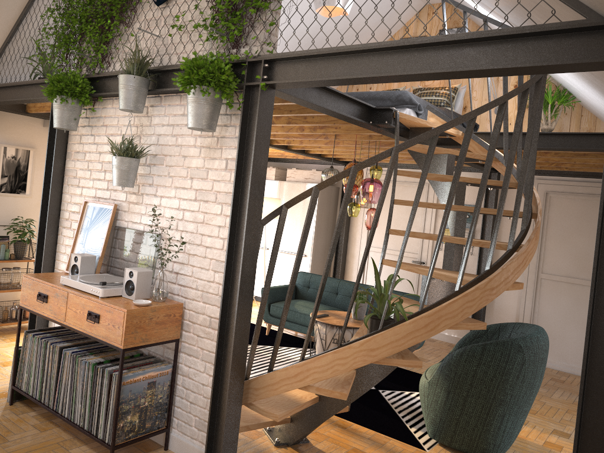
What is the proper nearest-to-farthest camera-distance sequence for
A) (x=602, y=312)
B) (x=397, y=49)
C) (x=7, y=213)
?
1. (x=602, y=312)
2. (x=397, y=49)
3. (x=7, y=213)

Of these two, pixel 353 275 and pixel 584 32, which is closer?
pixel 584 32

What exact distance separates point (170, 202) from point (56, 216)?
4.71ft

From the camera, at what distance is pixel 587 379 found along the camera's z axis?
6.57ft

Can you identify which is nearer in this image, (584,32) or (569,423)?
(584,32)

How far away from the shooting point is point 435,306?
117 inches

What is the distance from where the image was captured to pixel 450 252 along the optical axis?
11.8ft

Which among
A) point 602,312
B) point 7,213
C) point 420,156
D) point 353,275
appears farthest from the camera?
point 353,275

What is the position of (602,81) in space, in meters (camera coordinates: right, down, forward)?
(2.02, -0.83, 3.52)

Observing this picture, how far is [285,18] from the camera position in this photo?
6.60 m

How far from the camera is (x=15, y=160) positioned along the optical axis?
5987 mm

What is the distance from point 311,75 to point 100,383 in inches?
87.7

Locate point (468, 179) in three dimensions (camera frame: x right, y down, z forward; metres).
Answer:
(1.28, -0.19, 4.00)

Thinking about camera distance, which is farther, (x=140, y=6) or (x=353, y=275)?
(x=353, y=275)

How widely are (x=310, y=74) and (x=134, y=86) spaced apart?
1345 mm

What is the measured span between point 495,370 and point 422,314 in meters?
1.08

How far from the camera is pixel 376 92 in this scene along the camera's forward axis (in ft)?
18.8

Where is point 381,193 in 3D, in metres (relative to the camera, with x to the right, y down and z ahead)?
(0.45, -0.06, 2.95)

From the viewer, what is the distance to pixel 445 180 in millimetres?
4015

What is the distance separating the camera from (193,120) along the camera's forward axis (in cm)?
310

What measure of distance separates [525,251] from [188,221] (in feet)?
7.06

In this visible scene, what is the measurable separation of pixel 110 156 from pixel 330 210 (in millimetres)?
4621

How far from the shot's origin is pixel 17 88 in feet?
16.1
